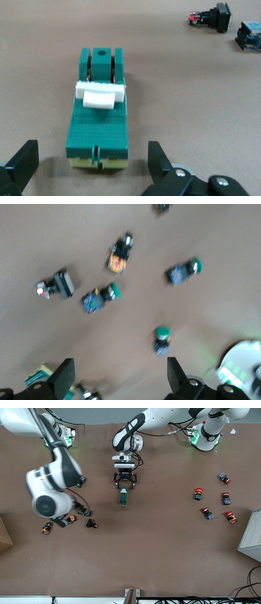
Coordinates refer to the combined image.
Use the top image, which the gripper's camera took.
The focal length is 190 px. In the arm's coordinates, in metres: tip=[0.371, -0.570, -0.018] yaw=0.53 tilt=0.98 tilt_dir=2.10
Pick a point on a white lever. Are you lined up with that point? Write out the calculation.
White lever: at (100, 95)
Spot straight below the gripper: (93, 152)
Offset right in the picture: about 0.008 m
Offset up in the picture: about 0.024 m
Picture right, in the arm's axes = (cos(yaw), sin(yaw)) = (cos(0.53), sin(0.53)) = (0.863, 0.506)
Picture up, in the arm's axes = (-sin(yaw), cos(yaw)) = (-0.506, 0.863)
Move = offset right * picture right + offset up * picture up = 0.008 * (0.863, 0.506) + 0.024 * (-0.506, 0.863) = (-0.005, 0.025) m
New position = tip + move = (0.371, -0.570) + (-0.005, 0.025) = (0.366, -0.545) m
Length of the move = sqrt((-0.005)^2 + 0.025^2) = 0.025 m
Lined up (within 0.02 m)? 0.025 >= 0.02, so no
